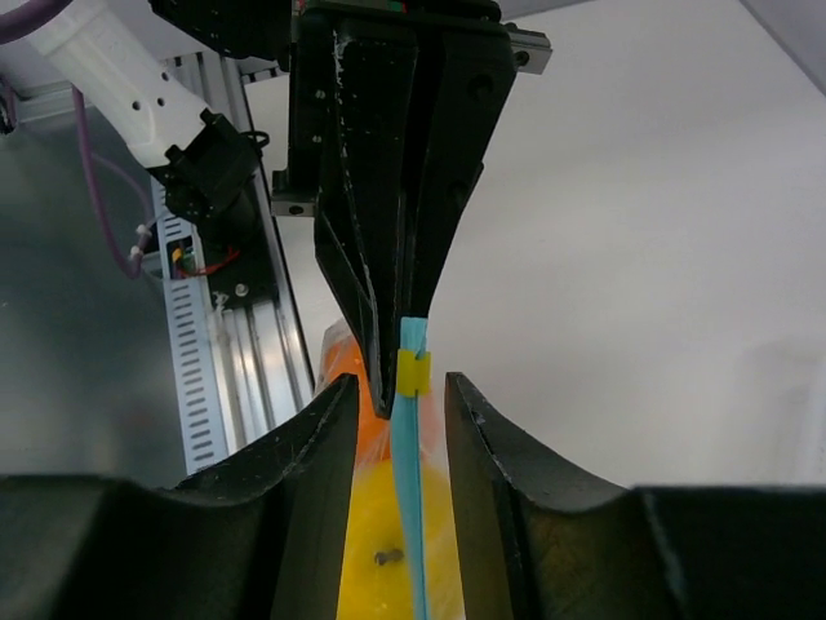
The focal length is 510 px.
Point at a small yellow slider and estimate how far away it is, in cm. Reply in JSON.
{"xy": [412, 375], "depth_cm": 16.8}
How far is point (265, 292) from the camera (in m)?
0.534
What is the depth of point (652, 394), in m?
0.483
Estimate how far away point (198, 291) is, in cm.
54.6
